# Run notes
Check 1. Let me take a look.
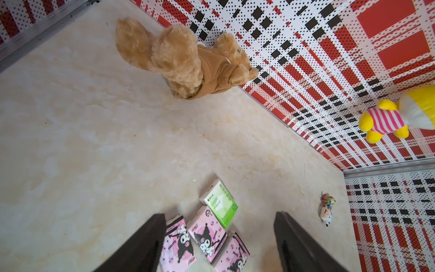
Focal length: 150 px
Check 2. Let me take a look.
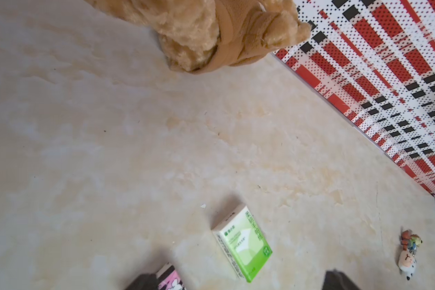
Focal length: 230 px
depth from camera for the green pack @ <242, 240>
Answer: 0.290 m
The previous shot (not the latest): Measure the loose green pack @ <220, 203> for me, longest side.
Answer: 0.078 m
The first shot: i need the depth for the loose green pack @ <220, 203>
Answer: 0.312 m
